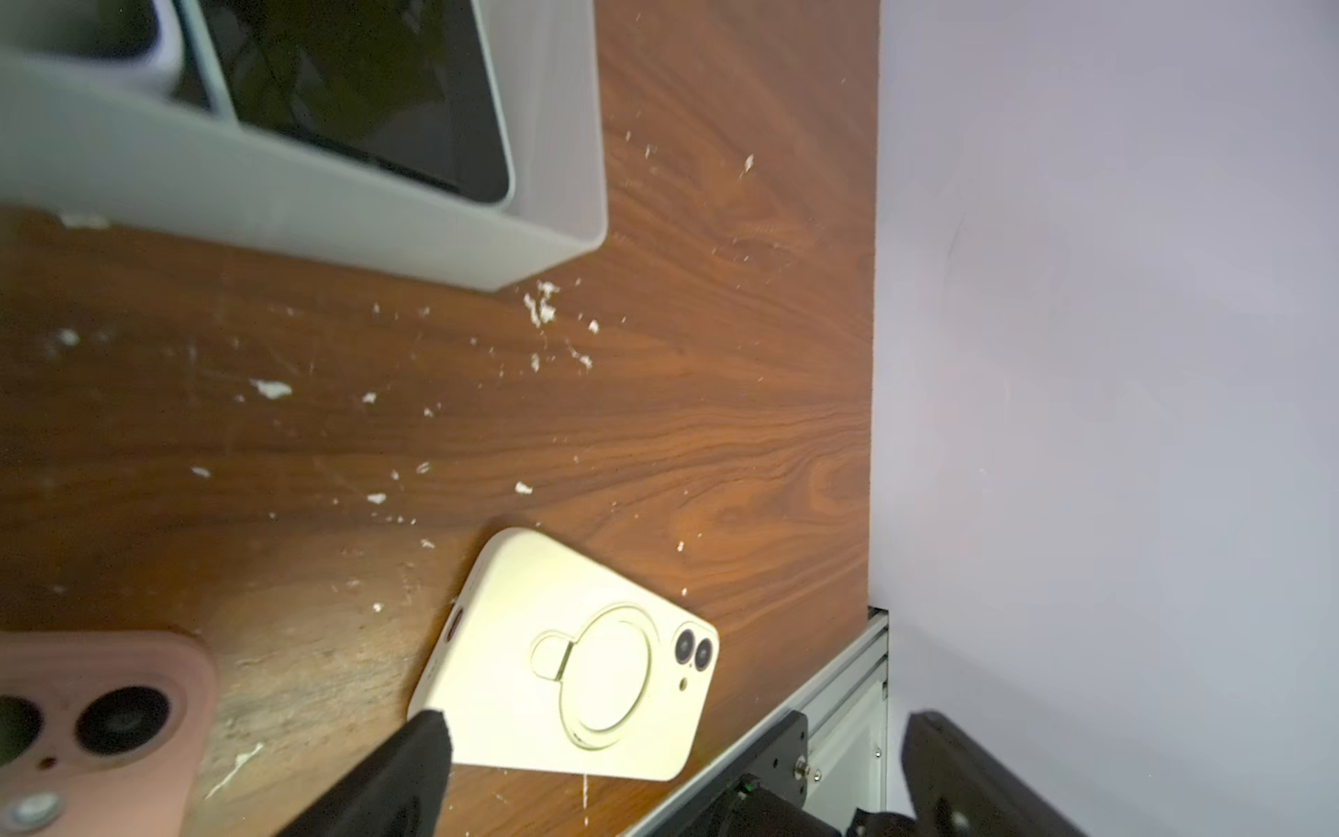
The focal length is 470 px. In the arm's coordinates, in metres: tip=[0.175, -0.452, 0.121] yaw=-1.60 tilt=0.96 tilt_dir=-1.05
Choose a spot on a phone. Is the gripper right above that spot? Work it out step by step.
Phone: pixel (569, 669)
Spot straight below the gripper: (442, 599)
Error right in the picture ~ 0.045 m
Error up in the picture ~ -0.036 m
Picture right, in the arm's axes = (cos(yaw), sin(yaw)) = (cos(-1.60), sin(-1.60)) = (-0.029, -1.000)
Picture up, in the arm's axes = (-sin(yaw), cos(yaw)) = (1.000, -0.029)
Move = error right * picture right + error up * picture up = 0.045 * (-0.029, -1.000) + (-0.036) * (1.000, -0.029) = (-0.037, -0.044) m
Target = tip + move = (0.175, -0.452) + (-0.037, -0.044) = (0.138, -0.496) m
Length of the move = sqrt((-0.037)**2 + (-0.044)**2) = 0.057 m
Lined up (within 0.02 m)? 0.057 >= 0.02, so no
